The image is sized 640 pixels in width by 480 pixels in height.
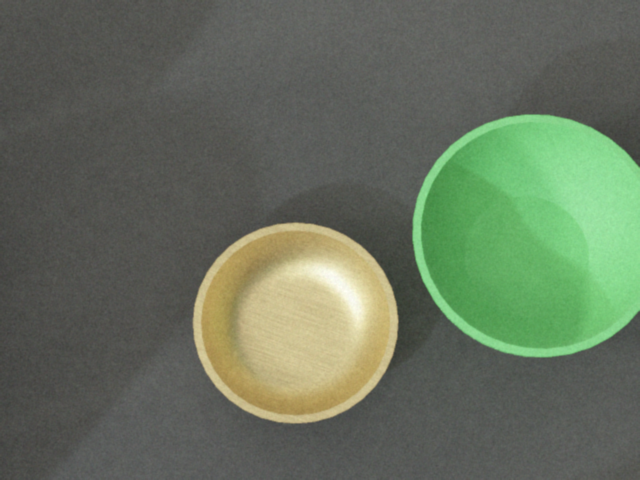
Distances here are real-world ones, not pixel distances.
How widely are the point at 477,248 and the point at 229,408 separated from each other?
0.118 metres

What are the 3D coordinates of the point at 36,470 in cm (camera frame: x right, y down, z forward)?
(-11.1, 9.0, 70.5)

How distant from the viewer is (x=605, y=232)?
0.721m

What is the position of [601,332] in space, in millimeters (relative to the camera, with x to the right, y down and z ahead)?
(107, 35, 682)

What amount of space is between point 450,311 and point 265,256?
0.267 feet

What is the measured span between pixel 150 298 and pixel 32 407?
2.50 inches

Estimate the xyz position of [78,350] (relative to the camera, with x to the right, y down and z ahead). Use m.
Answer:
(-0.096, 0.044, 0.718)

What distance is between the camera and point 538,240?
0.727 meters

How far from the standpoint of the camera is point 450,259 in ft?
2.358

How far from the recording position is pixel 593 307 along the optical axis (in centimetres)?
71.1

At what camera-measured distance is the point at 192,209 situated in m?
0.733

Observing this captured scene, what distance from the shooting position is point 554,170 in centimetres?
72.4

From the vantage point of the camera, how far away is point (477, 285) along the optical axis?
28.41 inches

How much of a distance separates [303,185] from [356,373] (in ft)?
0.273

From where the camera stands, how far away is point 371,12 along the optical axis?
756mm

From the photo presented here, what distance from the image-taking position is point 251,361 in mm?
713

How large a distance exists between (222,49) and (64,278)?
0.116 meters

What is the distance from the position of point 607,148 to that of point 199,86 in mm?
170
